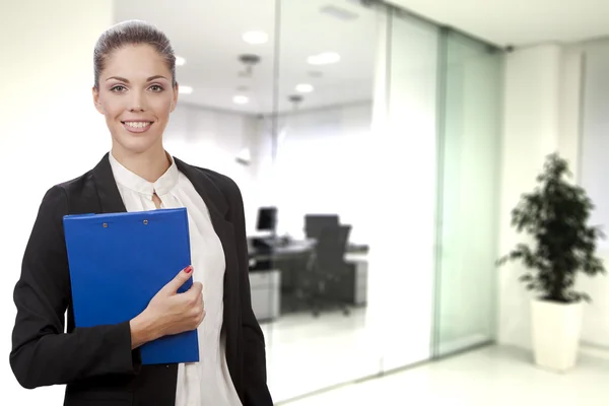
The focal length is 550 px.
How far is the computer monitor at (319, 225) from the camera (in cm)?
402.0
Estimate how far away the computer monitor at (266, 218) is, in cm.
378.7
